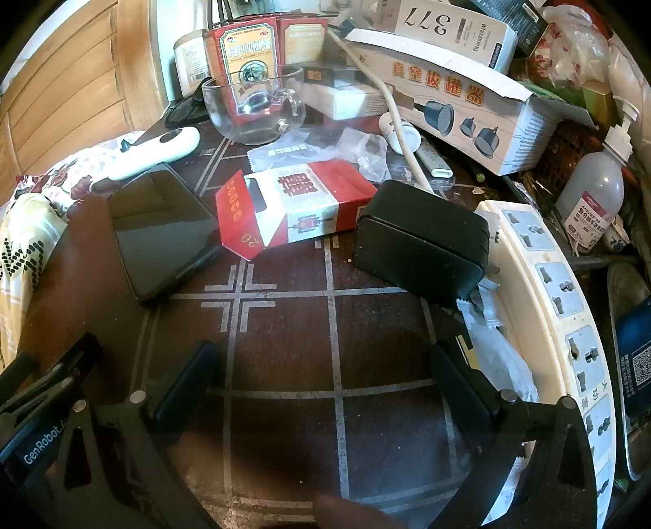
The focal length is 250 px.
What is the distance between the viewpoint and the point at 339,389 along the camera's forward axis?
11.0 cm

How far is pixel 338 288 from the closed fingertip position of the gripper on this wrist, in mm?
31

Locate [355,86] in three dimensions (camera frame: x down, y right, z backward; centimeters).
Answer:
(-22.6, 3.9, -24.1)

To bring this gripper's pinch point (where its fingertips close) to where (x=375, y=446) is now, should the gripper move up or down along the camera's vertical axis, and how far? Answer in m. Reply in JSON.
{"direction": "down", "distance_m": 0.043}

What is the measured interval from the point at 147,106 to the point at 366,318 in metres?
0.61

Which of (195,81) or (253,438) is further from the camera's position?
(195,81)

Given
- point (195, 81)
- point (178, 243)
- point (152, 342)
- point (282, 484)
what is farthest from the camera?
point (195, 81)

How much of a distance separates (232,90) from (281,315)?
0.20 meters

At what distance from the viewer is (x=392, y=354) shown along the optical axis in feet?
0.39

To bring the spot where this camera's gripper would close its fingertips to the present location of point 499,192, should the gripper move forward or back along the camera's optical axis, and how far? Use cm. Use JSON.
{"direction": "forward", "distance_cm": 7.4}

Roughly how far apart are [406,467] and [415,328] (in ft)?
0.24

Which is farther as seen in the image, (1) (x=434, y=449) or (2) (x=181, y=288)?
(2) (x=181, y=288)

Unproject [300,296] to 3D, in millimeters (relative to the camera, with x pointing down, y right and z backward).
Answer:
(12, -13, -137)

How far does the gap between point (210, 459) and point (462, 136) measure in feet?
1.04

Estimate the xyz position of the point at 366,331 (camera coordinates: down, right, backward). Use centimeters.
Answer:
(3.0, 2.2, -12.6)

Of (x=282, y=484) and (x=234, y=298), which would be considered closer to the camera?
(x=282, y=484)

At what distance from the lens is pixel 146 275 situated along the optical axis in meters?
0.13

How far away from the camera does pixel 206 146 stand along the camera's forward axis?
235 millimetres

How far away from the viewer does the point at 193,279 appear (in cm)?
14.0

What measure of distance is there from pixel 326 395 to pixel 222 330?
6.3 cm

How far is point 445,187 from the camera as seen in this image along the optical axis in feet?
0.66

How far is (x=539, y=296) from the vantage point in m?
0.10

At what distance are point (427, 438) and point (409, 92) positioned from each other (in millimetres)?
310

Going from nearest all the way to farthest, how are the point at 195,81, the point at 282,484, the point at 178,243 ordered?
the point at 282,484 → the point at 178,243 → the point at 195,81

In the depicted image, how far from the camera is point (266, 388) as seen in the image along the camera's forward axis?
0.11 meters

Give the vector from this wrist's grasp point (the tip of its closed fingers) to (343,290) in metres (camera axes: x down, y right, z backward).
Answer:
(-0.027, 0.010, -0.010)

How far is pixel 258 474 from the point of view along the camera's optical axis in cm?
8.4
